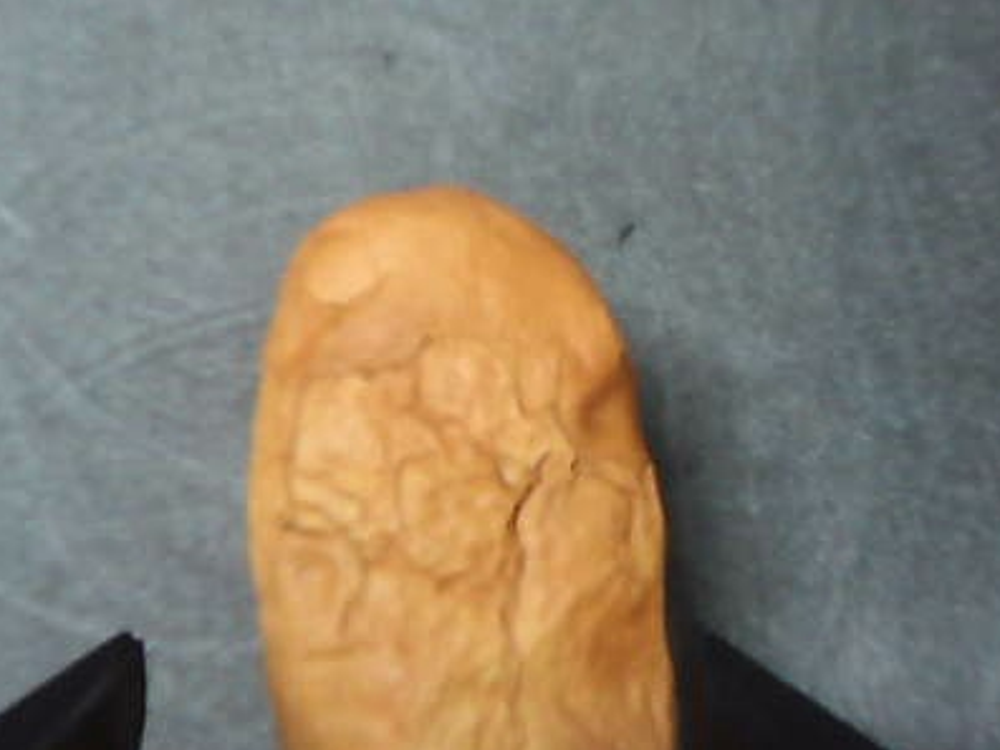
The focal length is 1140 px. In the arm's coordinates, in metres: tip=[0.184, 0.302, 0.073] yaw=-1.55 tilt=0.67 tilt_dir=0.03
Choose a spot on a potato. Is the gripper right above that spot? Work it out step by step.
Potato: at (468, 579)
Spot straight below the gripper: (418, 668)
Gap right in the picture ≈ 0.005 m
Gap up in the picture ≈ 0.009 m
Picture right, in the arm's axes = (cos(yaw), sin(yaw)) = (cos(-1.55), sin(-1.55)) = (0.021, -1.000)
Picture up, in the arm's axes = (-sin(yaw), cos(yaw)) = (1.000, 0.021)
Move = gap right × picture right + gap up × picture up = 0.005 × (0.021, -1.000) + 0.009 × (1.000, 0.021) = (0.009, -0.005) m
Goal = tip + move = (0.184, 0.302) + (0.009, -0.005) = (0.193, 0.297) m
Length of the move = √(0.009² + (-0.005)²) = 0.010 m
Lined up (within 0.02 m)? 0.010 < 0.02, so yes
